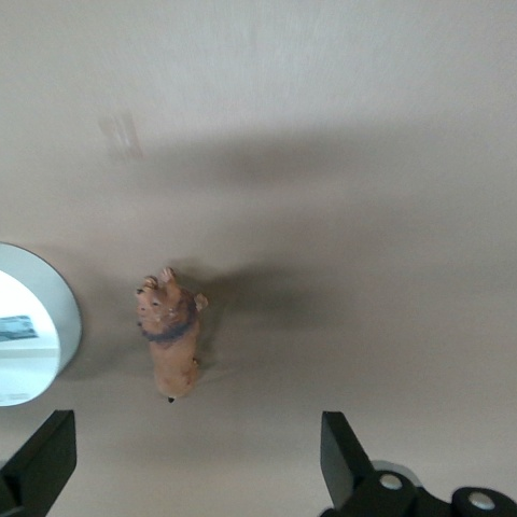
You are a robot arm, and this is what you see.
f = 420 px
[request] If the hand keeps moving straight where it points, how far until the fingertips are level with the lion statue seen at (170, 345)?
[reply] 0.080m
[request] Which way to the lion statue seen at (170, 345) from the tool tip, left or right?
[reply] left
